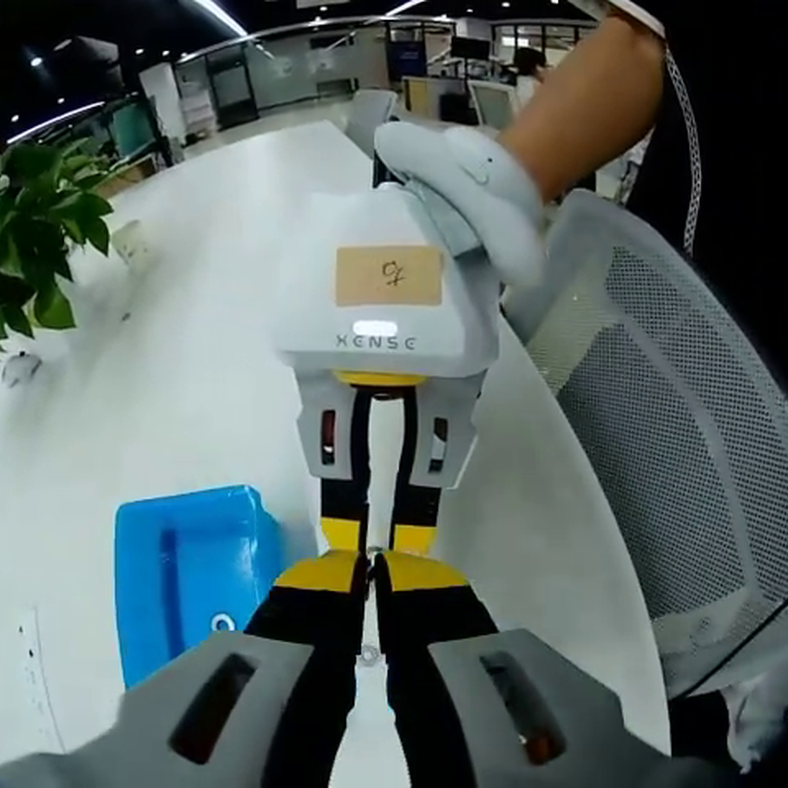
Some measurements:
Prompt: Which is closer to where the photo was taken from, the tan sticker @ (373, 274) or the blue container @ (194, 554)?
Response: the tan sticker

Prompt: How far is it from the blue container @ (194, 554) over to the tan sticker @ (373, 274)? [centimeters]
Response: 25.2cm

